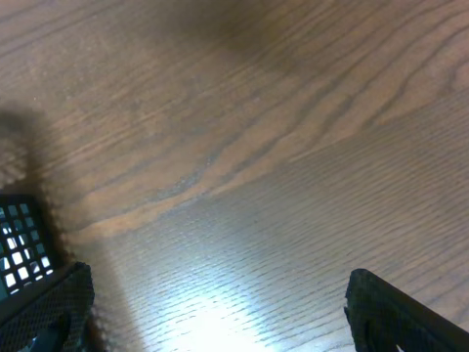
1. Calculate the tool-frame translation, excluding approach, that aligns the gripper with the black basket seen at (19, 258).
15.2 centimeters left; 8.7 centimeters down.
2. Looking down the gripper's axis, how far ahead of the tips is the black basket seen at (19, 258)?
11.9 centimeters.
